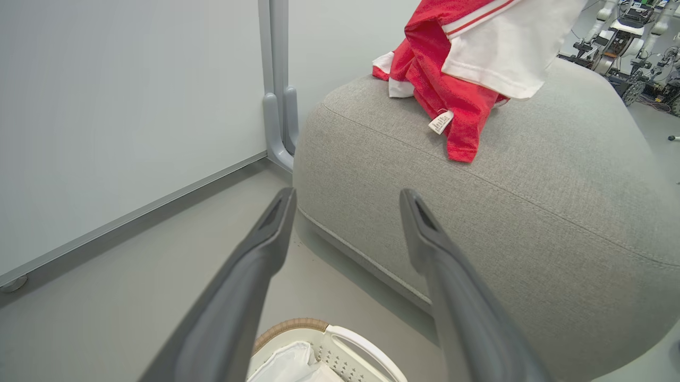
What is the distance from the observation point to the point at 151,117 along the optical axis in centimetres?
46.3

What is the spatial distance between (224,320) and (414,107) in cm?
38.8

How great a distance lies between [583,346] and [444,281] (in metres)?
0.367

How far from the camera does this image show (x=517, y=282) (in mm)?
305

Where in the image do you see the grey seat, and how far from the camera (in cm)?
(504, 201), 30.0 cm

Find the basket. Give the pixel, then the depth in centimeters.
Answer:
(350, 339), 32.5 centimeters

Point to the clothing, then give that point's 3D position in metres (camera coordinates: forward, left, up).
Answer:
(445, 69), at (0.320, -0.132, 0.166)

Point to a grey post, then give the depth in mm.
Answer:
(275,106), 662 mm

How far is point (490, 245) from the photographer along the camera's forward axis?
1.018 feet

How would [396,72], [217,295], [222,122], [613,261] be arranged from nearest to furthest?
[217,295] < [613,261] < [396,72] < [222,122]

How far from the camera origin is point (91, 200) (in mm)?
447

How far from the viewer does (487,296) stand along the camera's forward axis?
70 mm

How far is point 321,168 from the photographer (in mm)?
427

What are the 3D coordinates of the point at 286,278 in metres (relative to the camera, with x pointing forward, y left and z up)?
(0.536, 0.114, -0.163)

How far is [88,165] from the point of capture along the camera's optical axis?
1.376ft

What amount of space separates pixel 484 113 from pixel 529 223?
5.59 inches

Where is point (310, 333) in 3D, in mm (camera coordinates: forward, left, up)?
(349, 42, -181)

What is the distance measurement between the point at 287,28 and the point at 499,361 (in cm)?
71.0

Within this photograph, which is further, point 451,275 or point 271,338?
point 271,338

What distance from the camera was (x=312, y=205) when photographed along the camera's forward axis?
482mm

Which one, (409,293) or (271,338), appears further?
(409,293)
